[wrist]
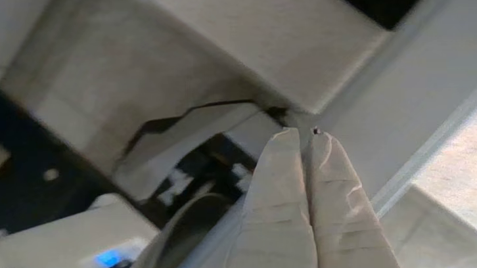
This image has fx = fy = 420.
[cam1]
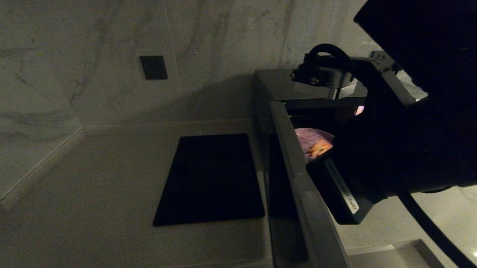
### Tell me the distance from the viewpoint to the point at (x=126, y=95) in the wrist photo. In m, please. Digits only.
1.26

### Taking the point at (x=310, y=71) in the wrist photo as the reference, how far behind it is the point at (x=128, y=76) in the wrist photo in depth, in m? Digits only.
0.86

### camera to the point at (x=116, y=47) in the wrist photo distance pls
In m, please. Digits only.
1.26

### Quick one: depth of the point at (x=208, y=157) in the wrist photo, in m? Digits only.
1.06

